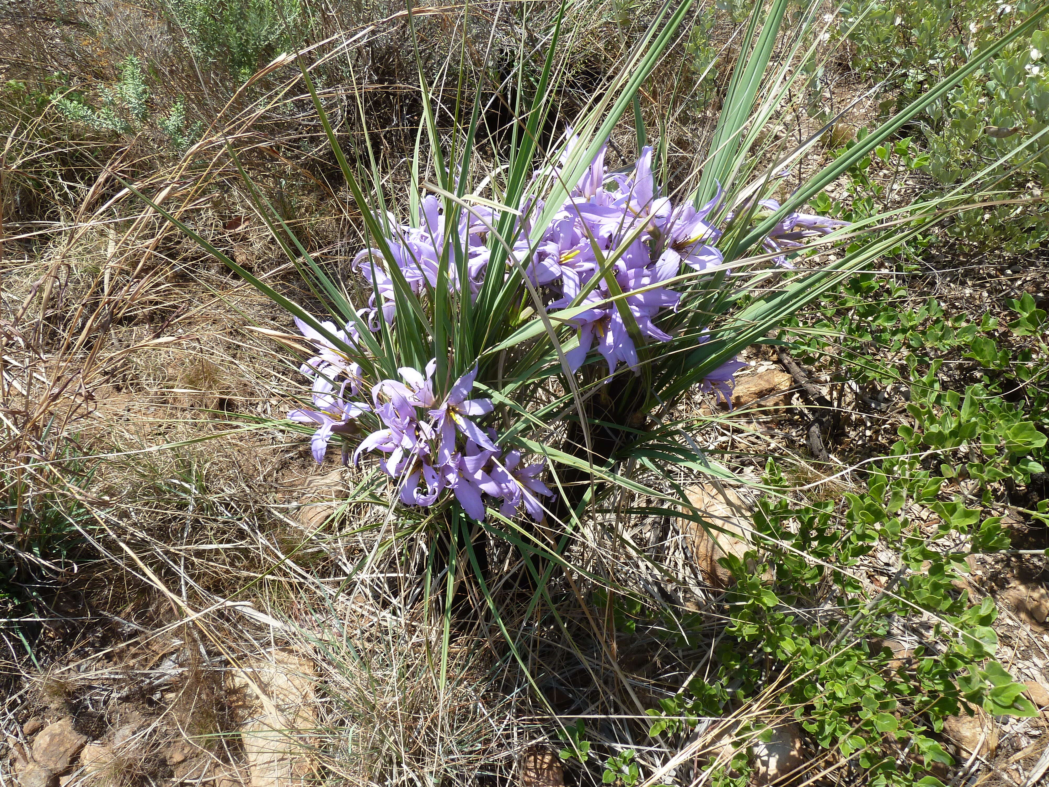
Please tell me the depth of the flowering plant clump @ (558, 266) as seen from the camera. (Unit: millimetres) Digits only. 716
Between the point at (1043, 606) and the purple flower @ (461, 416), which is further from where the shot was taken? point at (1043, 606)
The point at (445, 435) or the point at (648, 635), farther from camera? point at (648, 635)
Tell me the distance from the camera to the point at (412, 343). (Unit: millimetres) Digits only. 782
What distance is there between the purple flower @ (461, 416) and the flowering plant clump @ (558, 266), in millimetres? Digits only. 159
Q: distance between the point at (412, 343) and the point at (1043, 606), in millimetres? Digits only. 883
